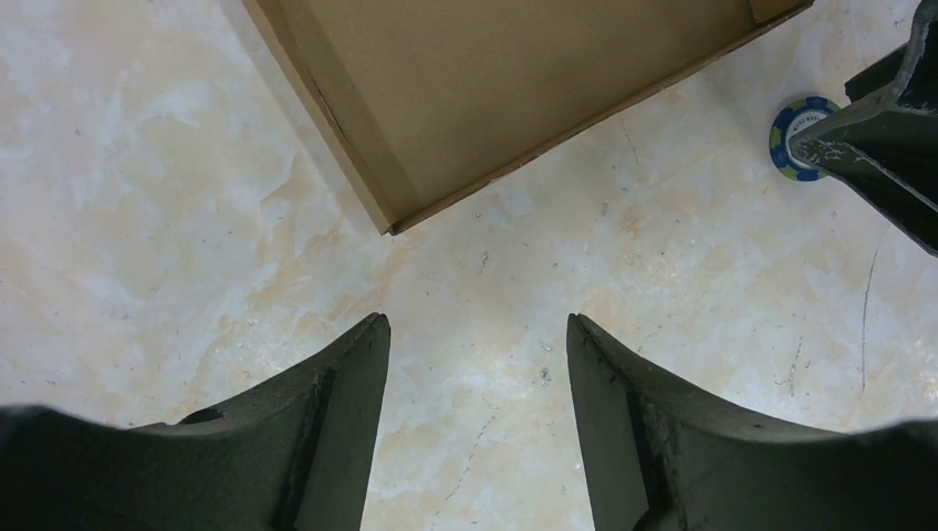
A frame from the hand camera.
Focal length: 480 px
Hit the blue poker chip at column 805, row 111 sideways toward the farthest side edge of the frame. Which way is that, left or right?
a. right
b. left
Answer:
b.
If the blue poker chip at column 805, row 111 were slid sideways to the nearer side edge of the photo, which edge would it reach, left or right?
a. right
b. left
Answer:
a.
